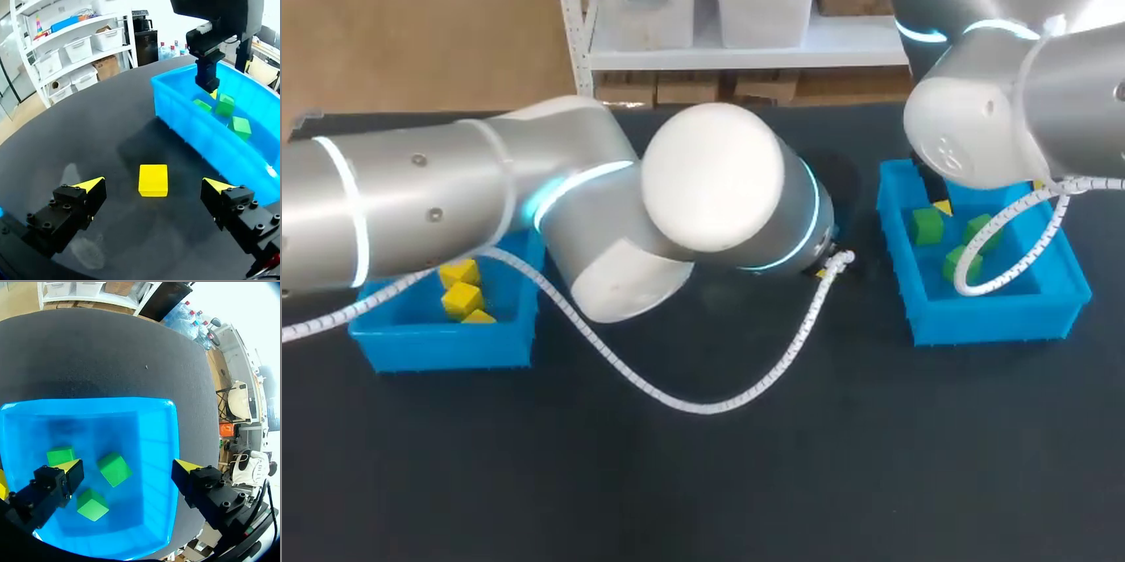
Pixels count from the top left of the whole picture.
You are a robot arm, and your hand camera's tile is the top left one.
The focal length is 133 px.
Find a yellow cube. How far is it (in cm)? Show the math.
Location: (154, 181)
Endpoints: (139, 180), (168, 180)
Apparent size = 168 - 139 = 29 px
True size: about 3.0 cm
Depth = focal length * true size / apparent size = 133 * 3.0 / 29 = 13.8 cm
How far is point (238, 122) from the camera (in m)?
0.17
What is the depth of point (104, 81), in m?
0.34
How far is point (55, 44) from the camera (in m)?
1.02
